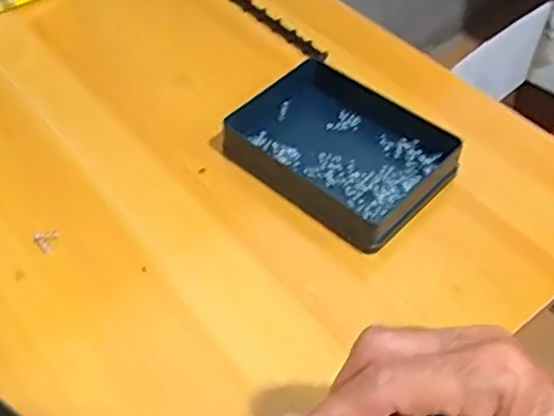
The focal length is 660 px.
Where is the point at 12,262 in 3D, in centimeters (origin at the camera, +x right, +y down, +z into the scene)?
(-18.2, 3.7, 44.8)

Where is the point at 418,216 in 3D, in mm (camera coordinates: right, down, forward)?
(100, 6, 475)

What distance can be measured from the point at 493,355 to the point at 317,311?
186mm

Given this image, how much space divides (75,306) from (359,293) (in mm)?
185

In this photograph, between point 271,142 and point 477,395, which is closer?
point 477,395

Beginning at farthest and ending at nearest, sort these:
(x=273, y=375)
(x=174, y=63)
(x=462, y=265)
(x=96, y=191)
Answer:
(x=174, y=63), (x=96, y=191), (x=462, y=265), (x=273, y=375)

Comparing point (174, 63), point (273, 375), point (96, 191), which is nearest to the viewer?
point (273, 375)

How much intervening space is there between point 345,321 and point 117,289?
15.1 centimetres

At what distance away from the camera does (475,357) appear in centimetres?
25.1

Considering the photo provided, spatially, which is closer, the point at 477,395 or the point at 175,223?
the point at 477,395

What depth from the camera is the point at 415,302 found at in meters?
0.433

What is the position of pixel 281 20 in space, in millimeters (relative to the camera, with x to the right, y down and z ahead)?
(4, -172, 611)

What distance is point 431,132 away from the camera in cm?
49.3

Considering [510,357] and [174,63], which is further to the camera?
[174,63]

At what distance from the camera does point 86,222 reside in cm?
47.1

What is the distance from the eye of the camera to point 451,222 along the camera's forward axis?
1.542ft

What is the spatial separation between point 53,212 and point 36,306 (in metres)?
0.081

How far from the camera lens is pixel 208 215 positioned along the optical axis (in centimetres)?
47.3

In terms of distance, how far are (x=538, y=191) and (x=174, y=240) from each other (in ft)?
0.856

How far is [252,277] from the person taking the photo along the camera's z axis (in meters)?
0.441

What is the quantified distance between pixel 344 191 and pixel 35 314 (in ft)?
0.750

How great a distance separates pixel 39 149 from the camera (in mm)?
517

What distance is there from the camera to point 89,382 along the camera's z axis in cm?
39.3
